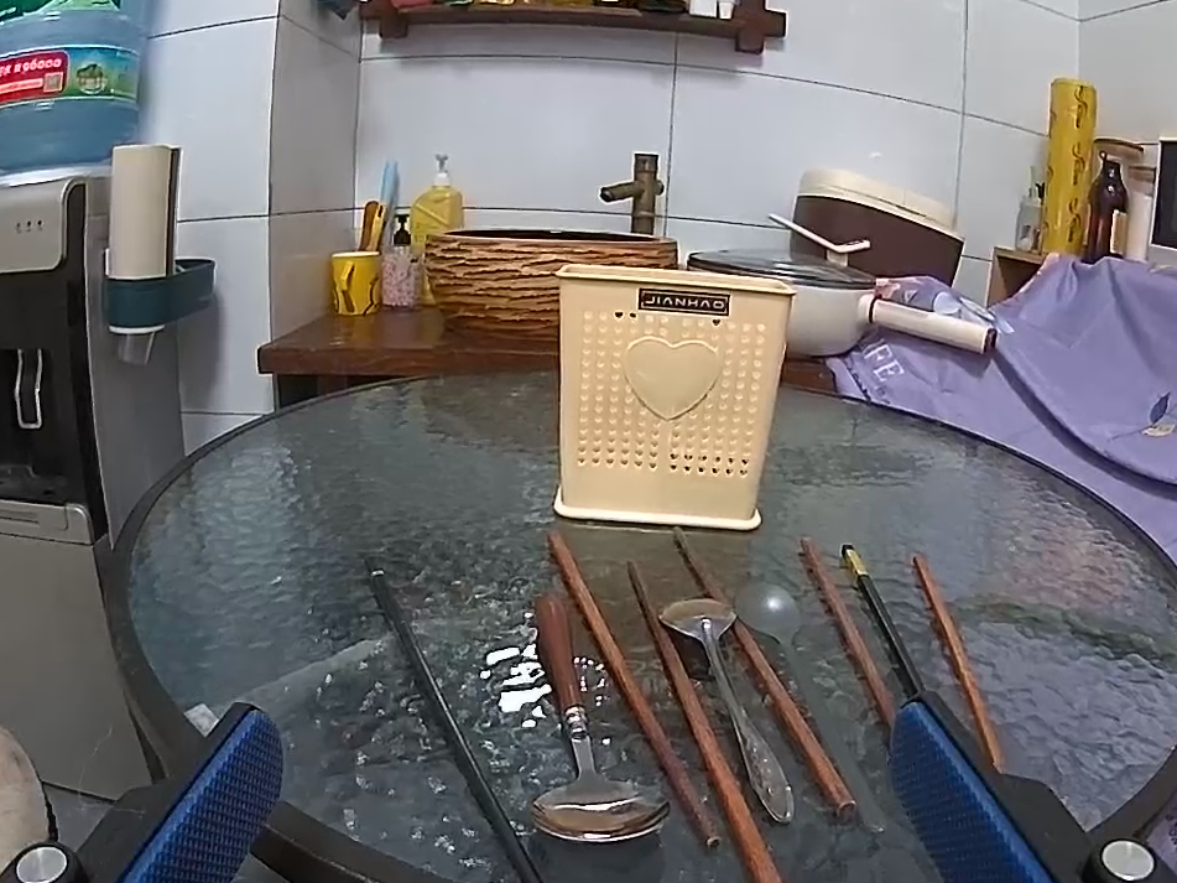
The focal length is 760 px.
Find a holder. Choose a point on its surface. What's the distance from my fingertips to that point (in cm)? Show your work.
Where the fingertips would meet: pixel (587, 684), depth ≈ 13.1 cm
Holder: pixel (670, 410), depth ≈ 46.1 cm
Forward = object depth - fingertip depth = 46.1 - 13.1 = 33.0 cm
Right of the fingertips ≈ 5.0 cm
Down from the fingertips ≈ -8.1 cm
Straight-line distance = √(forward² + right² + down²) = √(33.0² + 5.0² + (-8.1)²) = 34.3 cm
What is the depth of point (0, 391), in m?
0.79
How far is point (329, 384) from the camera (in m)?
1.03
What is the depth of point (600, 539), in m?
0.47
